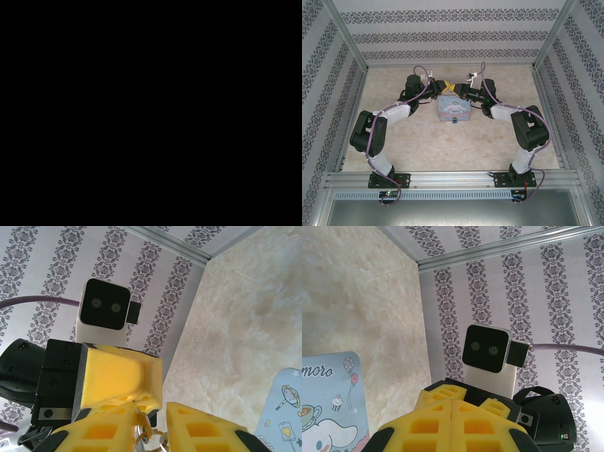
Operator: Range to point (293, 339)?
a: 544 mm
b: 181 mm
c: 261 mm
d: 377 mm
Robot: c
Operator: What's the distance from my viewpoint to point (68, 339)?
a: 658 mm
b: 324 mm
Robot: a
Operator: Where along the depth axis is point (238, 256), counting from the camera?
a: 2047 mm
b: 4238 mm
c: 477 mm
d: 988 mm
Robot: c
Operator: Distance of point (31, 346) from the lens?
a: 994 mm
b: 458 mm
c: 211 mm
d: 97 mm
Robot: c
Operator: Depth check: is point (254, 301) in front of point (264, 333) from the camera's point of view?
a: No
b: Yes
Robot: a
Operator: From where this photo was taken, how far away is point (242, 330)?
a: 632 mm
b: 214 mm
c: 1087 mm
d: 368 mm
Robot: d
